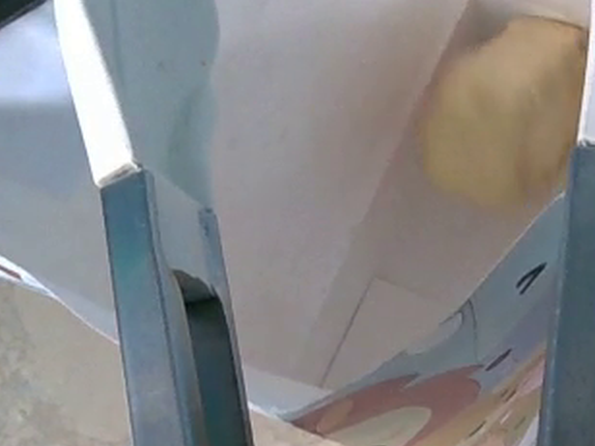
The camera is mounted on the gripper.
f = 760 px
<question>Hey, which is nearer the camera, the bag @ <319, 70> or point <43, 136>? Answer in a sentence.</question>
<answer>Point <43, 136> is closer to the camera.</answer>
<question>Find the distance between point <286, 80> and the camera. (in centimeters) Tell me briefly.</question>
<answer>About 28.0 centimetres from the camera.</answer>
<question>Identify the one closer to the camera: point <56, 431> or point <310, 24>. Tell me briefly.</question>
<answer>Point <310, 24>, I think.</answer>
<question>Between point <395, 313> and point <143, 232>, which is further from where the shot was taken? Answer in a sentence.</question>
<answer>Point <395, 313> is more distant.</answer>
